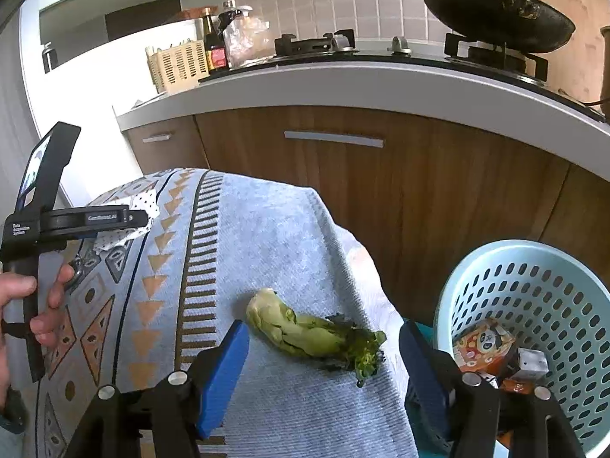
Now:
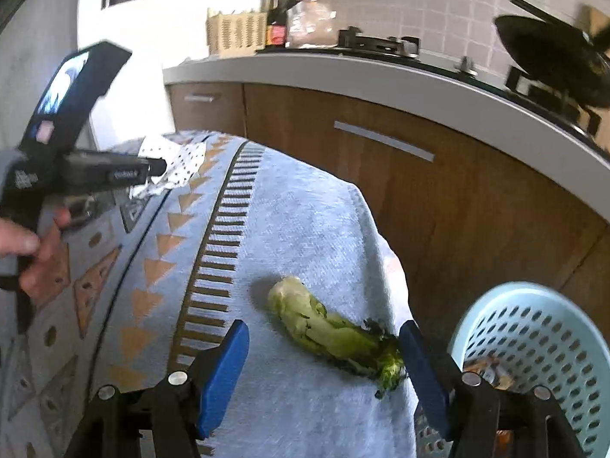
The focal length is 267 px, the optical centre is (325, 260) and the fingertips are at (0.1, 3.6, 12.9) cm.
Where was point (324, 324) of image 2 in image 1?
[297, 328]
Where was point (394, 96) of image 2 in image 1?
[333, 95]
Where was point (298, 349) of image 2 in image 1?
[281, 354]
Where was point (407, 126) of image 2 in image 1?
[354, 119]
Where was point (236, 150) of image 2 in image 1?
[197, 183]
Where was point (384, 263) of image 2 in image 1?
[347, 256]
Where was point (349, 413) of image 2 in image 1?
[338, 399]
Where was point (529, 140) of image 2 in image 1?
[473, 103]
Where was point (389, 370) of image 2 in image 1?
[362, 360]
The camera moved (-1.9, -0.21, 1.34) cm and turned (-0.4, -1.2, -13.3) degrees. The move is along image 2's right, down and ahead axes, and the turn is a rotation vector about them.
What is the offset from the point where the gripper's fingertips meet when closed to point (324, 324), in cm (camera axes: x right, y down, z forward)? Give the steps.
Same point in image 1: (297, 328)
Lens distortion: small
Corrected for the turn = (297, 328) rotated by (0.4, 1.2, 13.3) degrees = (288, 318)
Shift in x = 288 − 324 = -36 px
Pixels from centre = 288 − 325 = -37 px
Depth = (focal length × move right − pixels from centre × move ahead) ÷ shift = (267 × (-1.9) − (-37) × 1.34) ÷ (-36) = (-507.3 − (-49.58)) ÷ (-36) = -457.72 ÷ (-36) = 12.7 cm
Right of the camera = (x − centre x) × depth ÷ focal length = (324 − 325) × 12.7 ÷ 267 = 0.0 cm
Down from the camera = (y − centre y) × depth ÷ focal length = (324 − 260) × 12.7 ÷ 267 = 3.0 cm
From the fingertips = (right, down, depth) − fingertips = (0.0, 3.0, 12.7) − (0.1, 3.6, 12.9) = (-0.1, -0.6, -0.2) cm
Between the fingers? yes
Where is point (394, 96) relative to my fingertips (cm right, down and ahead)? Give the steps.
Same point in image 1: (333, 95)
Lens distortion: too large to triangulate
Depth ≈ 25.1 cm
Right of the camera ≈ 7.7 cm
Down from the camera ≈ -18.4 cm
From the fingertips = (right, down, depth) − fingertips = (7.7, -18.4, 25.1) − (0.1, 3.6, 12.9) = (7.6, -22.0, 12.2) cm
Between the fingers? no
